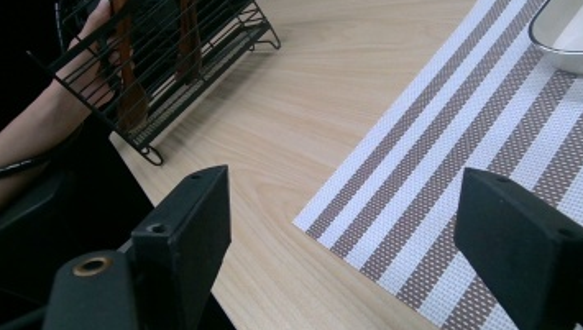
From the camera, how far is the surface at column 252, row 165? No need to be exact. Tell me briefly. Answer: Estimated at 29 centimeters.
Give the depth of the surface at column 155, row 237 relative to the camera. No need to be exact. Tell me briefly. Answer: 7 centimeters.
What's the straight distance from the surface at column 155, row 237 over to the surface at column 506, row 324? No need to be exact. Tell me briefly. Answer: Somewhere around 12 centimeters.
